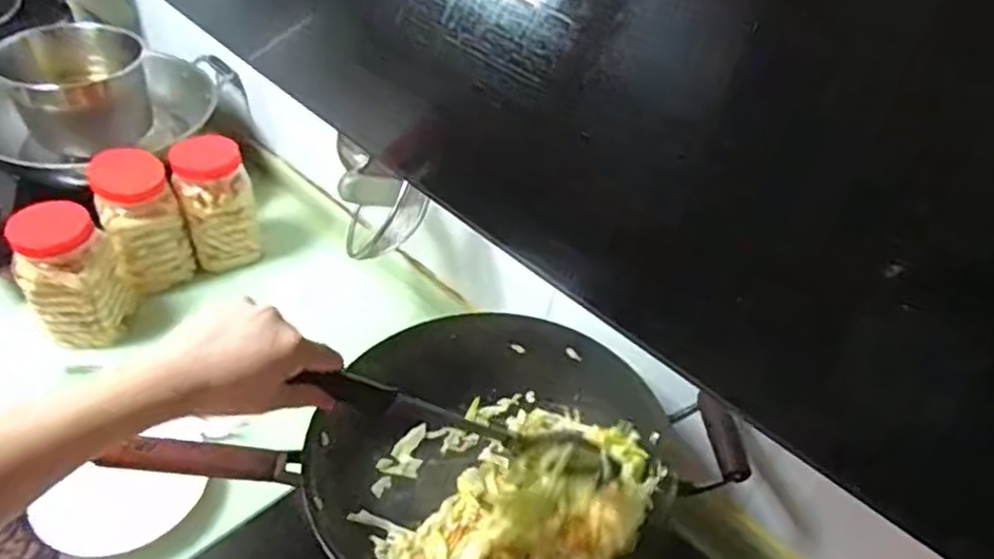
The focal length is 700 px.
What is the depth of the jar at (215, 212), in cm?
101.8
